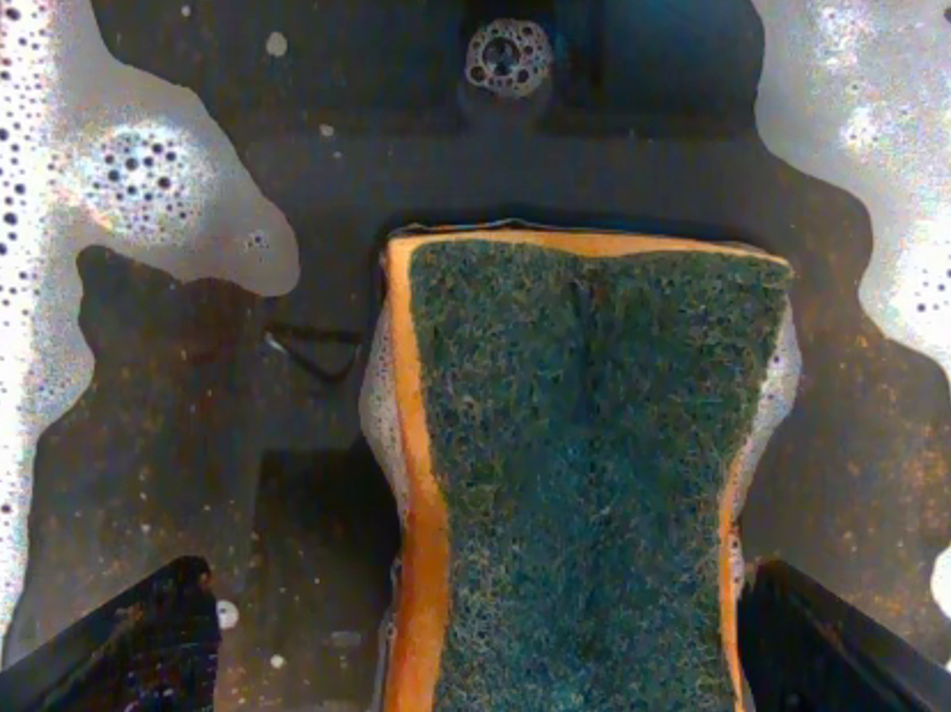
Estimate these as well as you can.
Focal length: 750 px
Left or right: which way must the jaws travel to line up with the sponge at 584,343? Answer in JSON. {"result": "right"}
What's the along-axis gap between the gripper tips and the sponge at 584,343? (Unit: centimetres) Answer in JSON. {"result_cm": 1.3}
